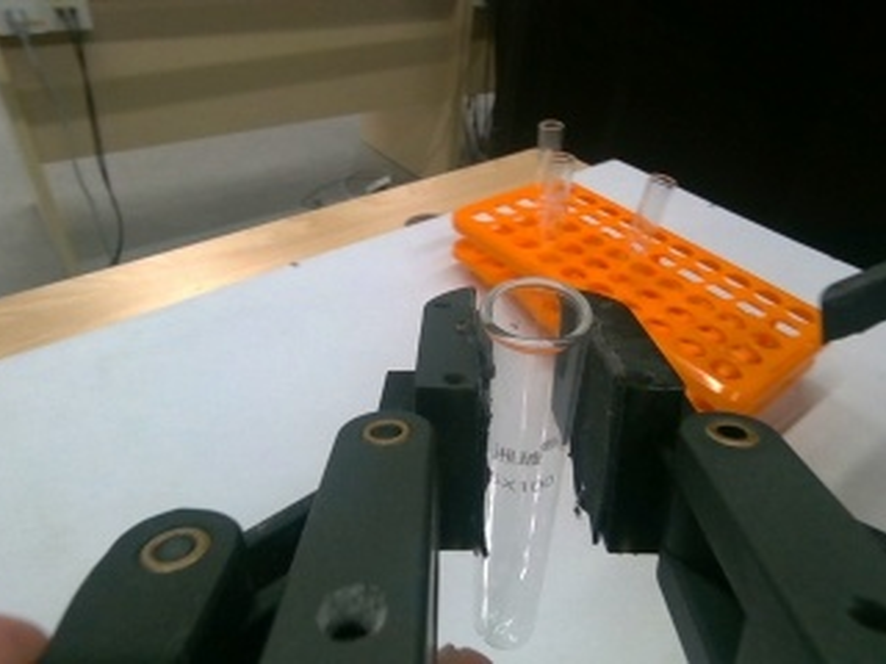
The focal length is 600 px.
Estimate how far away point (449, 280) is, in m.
0.457
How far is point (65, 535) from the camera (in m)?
0.269
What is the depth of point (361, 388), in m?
0.358
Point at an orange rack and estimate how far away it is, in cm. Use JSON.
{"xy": [735, 330], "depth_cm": 35.2}
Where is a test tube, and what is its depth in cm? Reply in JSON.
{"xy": [535, 311], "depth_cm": 10.3}
